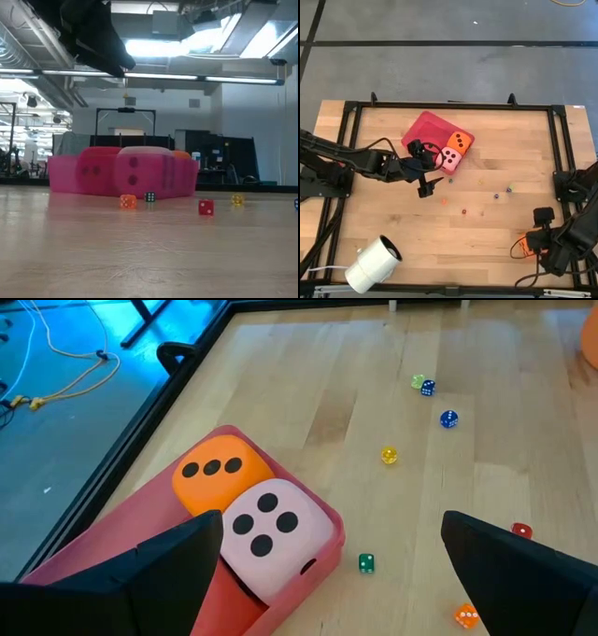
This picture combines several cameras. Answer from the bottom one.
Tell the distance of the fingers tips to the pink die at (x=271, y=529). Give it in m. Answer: 0.138 m away.
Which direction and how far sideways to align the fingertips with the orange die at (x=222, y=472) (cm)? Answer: Best guess: 8.6 cm left.
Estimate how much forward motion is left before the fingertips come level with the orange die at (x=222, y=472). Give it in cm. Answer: Looks like 17.0 cm.
